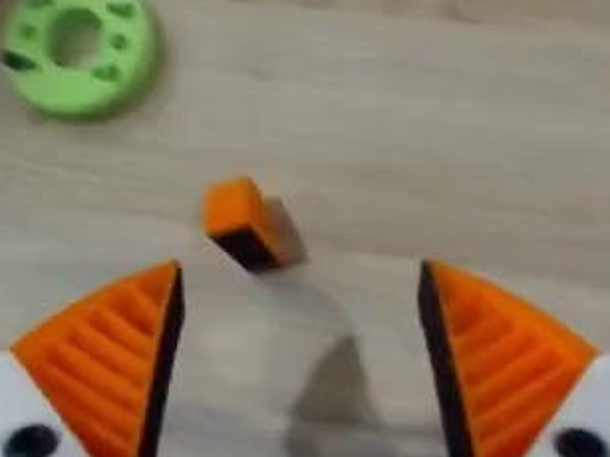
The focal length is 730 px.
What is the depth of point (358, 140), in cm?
41.2
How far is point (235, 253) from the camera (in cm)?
36.3
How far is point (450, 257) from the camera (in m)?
0.39
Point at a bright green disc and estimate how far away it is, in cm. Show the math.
Pixel: (84, 90)
Endpoints: (12, 81), (145, 9)
Size in the image = √((145 − 12)² + (81 − 9)²) = 151 px
Physical size ≈ 9.0 cm
Depth = focal length × physical size ÷ size in the image = 730 × 9.0 ÷ 151 = 43.5 cm
